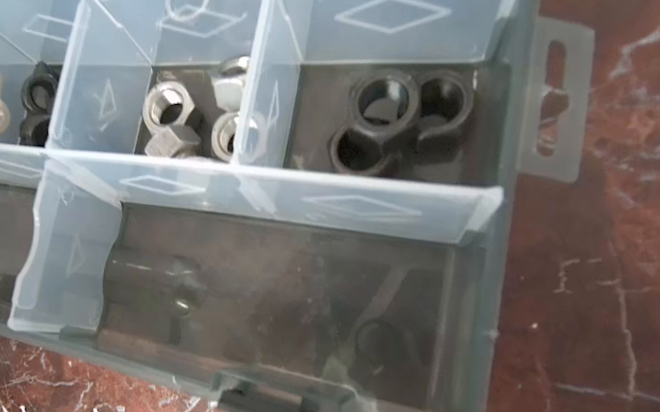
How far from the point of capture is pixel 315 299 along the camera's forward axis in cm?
19.0

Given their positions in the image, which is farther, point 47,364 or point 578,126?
point 47,364

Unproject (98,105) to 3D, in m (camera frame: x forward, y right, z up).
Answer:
(0.183, -0.095, 0.039)

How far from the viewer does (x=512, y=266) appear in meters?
0.188

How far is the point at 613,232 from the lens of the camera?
0.188m

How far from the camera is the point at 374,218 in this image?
0.559 feet

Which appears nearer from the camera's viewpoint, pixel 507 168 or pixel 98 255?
pixel 507 168

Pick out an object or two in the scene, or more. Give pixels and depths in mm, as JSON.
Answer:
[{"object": "cells", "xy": [393, 15], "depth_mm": 180}]

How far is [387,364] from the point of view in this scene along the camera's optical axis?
0.181m

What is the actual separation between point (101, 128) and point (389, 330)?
0.454 ft

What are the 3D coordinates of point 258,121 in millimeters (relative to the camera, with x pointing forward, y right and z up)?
(160, -25, 26)

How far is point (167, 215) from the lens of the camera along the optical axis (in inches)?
8.07

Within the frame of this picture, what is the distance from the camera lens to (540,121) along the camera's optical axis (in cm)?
15.4

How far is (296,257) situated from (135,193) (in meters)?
0.073

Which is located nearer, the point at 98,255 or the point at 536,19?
the point at 536,19

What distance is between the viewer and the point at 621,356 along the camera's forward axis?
177mm

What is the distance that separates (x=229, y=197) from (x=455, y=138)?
83mm
